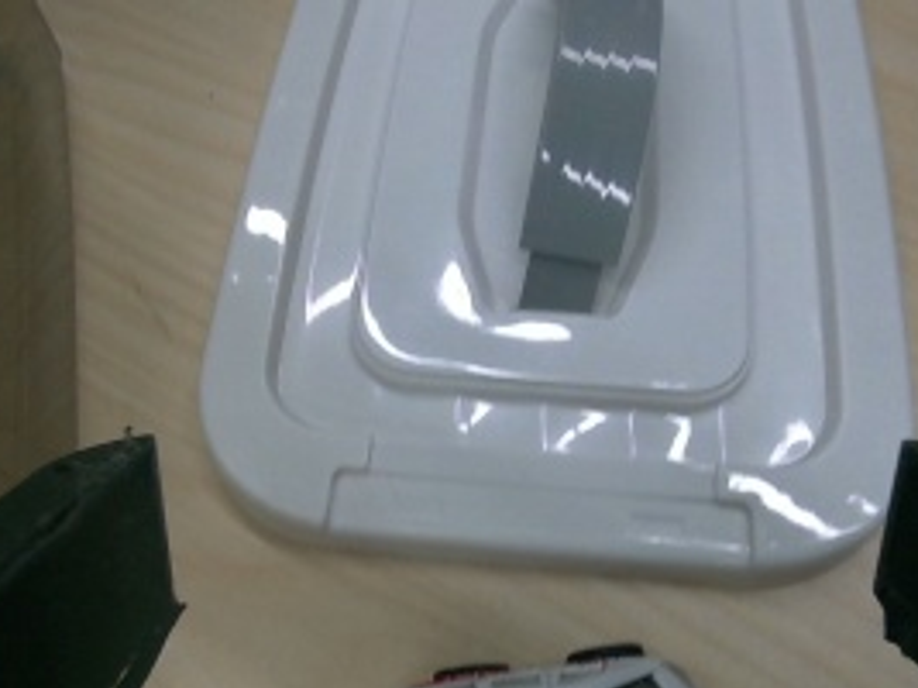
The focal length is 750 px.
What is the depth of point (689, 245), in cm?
19.3
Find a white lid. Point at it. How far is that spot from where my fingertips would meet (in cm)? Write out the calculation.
Where the fingertips would meet: pixel (515, 456), depth ~ 11.2 cm
White lid: pixel (668, 431), depth ~ 17.3 cm
Forward = object depth - fingertip depth = 17.3 - 11.2 = 6.1 cm
Right of the fingertips ~ 4.0 cm
Down from the fingertips ~ -0.2 cm
Distance = sqrt(forward**2 + right**2 + down**2) = sqrt(6.1**2 + 4.0**2 + (-0.2)**2) = 7.3 cm
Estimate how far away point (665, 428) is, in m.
0.17
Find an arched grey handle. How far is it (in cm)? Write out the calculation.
Pixel: (606, 56)
Edge pixels: (539, 146), (641, 162)
Apparent size = sqrt((641 - 539)**2 + (162 - 146)**2) = 103 px
Actual size ~ 2.4 cm
Distance = focal length * actual size / apparent size = 750 * 2.4 / 103 = 17.5 cm
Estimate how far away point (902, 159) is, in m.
0.21
